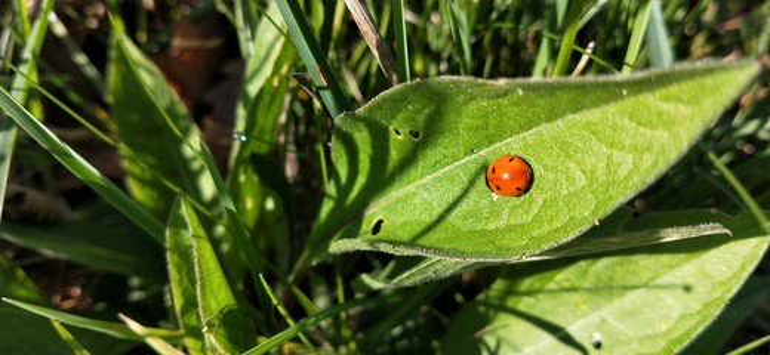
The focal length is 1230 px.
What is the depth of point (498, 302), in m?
0.226
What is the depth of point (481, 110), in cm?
19.0
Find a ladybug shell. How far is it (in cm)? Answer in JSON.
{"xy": [510, 176], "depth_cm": 18.7}
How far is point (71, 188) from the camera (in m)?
0.267
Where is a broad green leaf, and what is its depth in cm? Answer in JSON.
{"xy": [524, 119], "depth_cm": 18.6}
